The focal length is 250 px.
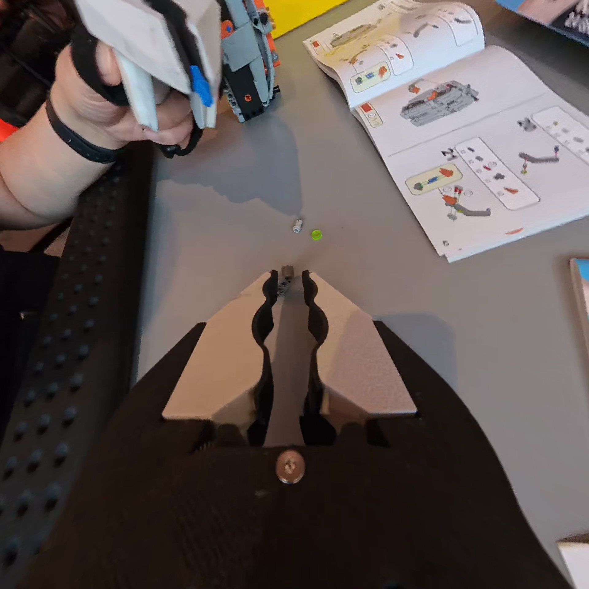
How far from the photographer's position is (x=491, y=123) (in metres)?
0.185

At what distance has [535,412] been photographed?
115mm

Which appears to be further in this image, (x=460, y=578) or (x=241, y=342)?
(x=241, y=342)

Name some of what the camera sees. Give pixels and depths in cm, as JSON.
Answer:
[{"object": "round green stud", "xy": [316, 235], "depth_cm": 19.4}, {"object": "tiny pale grey pin", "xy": [297, 225], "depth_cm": 19.8}, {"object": "open instruction booklet", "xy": [462, 127], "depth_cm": 19.1}]

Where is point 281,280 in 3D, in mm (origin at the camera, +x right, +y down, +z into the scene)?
(-10, -10, 181)

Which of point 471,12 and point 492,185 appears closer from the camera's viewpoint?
point 492,185

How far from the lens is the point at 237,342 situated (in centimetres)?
8.6

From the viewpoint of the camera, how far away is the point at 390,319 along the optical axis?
0.152 meters

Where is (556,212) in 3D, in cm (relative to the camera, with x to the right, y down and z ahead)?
(15.6, -4.9, 14.7)

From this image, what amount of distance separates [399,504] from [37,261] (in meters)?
0.421

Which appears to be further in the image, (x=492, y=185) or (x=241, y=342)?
(x=492, y=185)

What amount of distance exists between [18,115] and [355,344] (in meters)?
2.580

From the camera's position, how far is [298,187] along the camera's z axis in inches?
8.74

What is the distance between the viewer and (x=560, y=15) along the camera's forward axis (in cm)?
17.4

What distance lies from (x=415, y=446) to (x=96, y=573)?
6.2 centimetres

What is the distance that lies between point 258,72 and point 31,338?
349mm

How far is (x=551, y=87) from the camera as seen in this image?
0.185m

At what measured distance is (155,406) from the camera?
0.216 ft
